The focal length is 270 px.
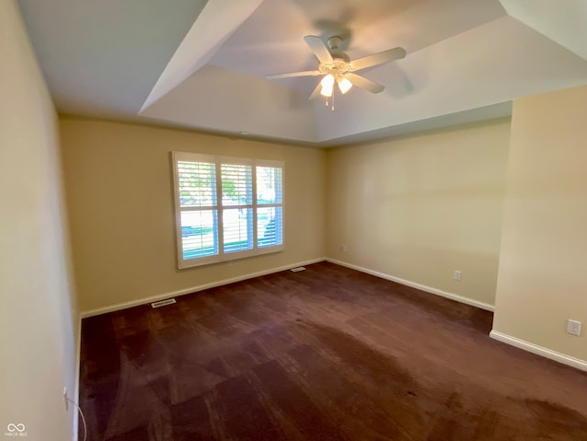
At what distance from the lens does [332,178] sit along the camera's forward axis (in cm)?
519

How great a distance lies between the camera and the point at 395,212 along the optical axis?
420 cm

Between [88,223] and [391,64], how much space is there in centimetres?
381

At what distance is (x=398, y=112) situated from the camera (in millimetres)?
3152

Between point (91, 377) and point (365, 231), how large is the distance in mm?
3989

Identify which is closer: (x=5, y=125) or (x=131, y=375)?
(x=5, y=125)

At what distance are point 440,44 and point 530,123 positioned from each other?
1081 mm

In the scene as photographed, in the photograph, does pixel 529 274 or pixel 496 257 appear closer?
pixel 529 274

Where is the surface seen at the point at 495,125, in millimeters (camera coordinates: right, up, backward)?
(2343, 1099, -3082)

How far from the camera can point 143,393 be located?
77.3 inches

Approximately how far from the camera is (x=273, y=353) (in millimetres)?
2428

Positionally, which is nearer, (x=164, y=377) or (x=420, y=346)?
(x=164, y=377)

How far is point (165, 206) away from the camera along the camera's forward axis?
3.52 m

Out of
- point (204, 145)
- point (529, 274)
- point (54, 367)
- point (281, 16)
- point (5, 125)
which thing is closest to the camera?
point (5, 125)

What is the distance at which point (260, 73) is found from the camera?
3157 mm

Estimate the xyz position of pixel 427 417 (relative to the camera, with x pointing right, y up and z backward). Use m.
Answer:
(0.89, -1.30, -1.76)

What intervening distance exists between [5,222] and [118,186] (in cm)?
271

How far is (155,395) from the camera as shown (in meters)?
1.95

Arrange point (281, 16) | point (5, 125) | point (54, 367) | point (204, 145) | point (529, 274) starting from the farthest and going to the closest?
point (204, 145) > point (529, 274) > point (281, 16) > point (54, 367) > point (5, 125)

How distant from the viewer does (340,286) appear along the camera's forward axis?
4.07 meters

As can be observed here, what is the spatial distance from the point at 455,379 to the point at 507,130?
270 cm

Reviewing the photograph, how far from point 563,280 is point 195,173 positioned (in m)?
4.11

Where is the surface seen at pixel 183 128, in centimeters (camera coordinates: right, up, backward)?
(-143, 119, -345)
